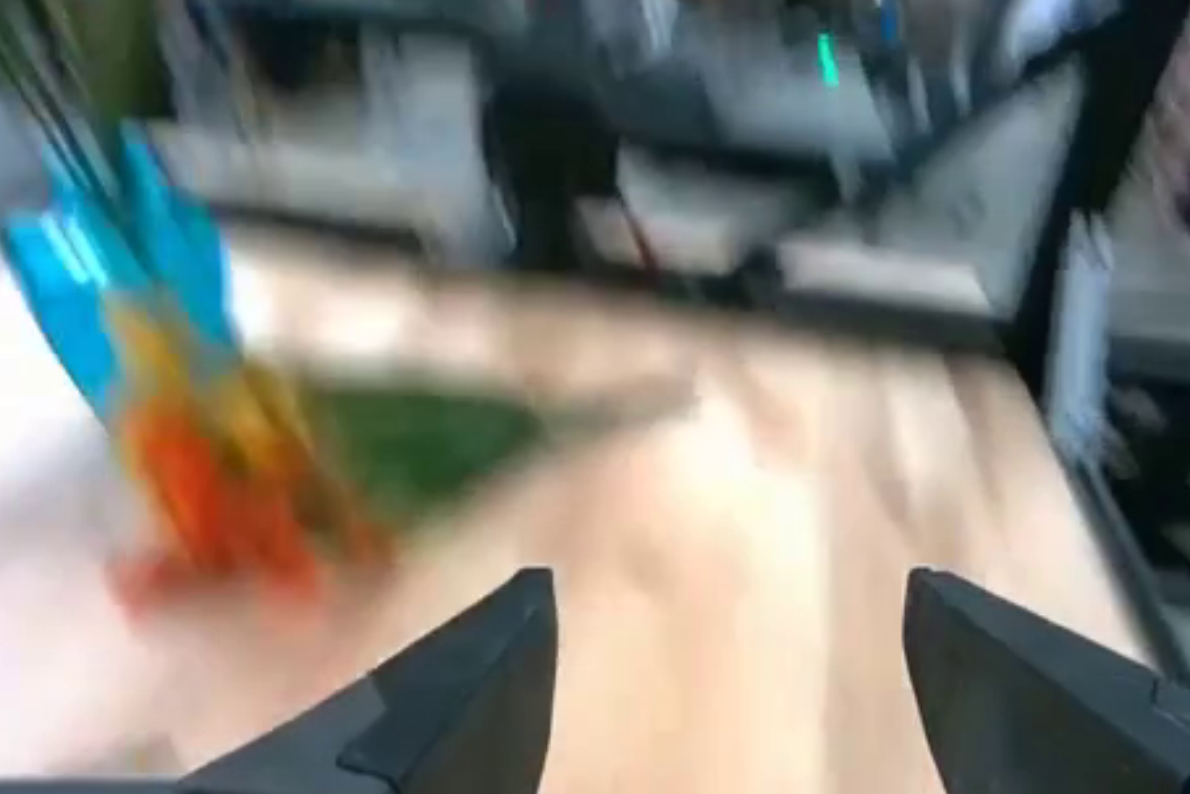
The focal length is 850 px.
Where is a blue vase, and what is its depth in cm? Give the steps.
Position in the image: (77, 265)
Endpoints: (35, 320), (211, 217)
Span in pixels = sqrt((211 - 35)^2 + (320 - 217)^2) = 204 px
Real span ≈ 9.0 cm
Distance = focal length * real span / span in pixels = 850 * 9.0 / 204 = 37.5 cm
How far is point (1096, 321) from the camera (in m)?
0.528
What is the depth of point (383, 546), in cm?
36.3
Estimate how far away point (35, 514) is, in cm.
36.3
